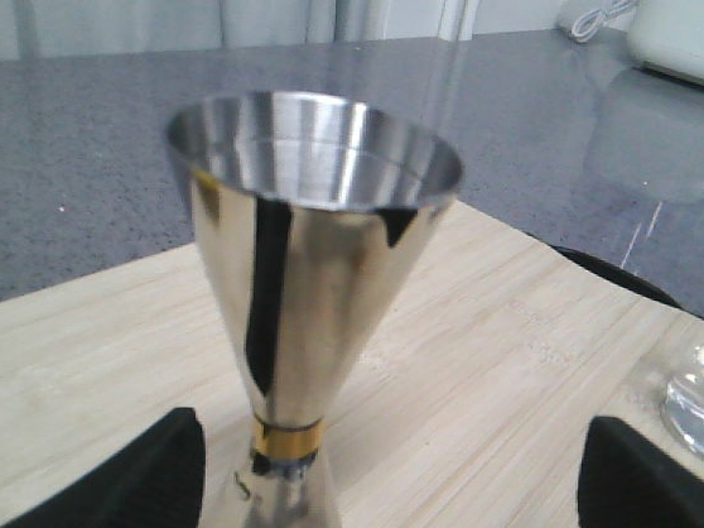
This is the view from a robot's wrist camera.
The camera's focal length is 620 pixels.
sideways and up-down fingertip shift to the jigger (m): 0.01 left, 0.05 up
